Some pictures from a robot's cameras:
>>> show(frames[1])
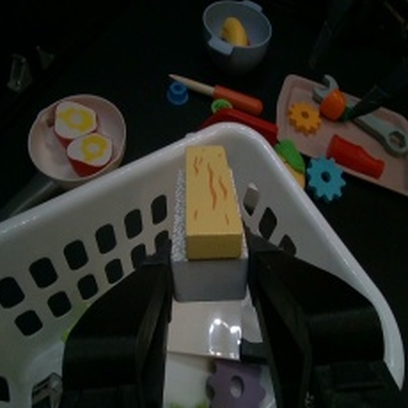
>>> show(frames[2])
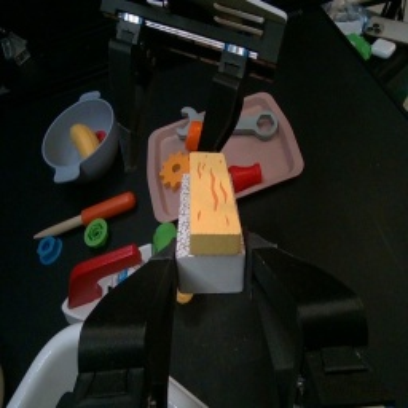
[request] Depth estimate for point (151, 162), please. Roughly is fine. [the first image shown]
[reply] 23 centimetres
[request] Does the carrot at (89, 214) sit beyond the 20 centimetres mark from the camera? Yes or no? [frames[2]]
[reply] yes
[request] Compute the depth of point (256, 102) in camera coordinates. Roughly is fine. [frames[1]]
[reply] 46 centimetres
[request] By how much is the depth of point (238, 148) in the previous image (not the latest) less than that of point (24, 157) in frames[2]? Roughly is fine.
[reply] 26 centimetres
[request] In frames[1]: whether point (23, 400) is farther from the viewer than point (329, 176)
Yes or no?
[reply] no
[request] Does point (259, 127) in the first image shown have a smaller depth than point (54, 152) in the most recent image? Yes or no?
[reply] yes
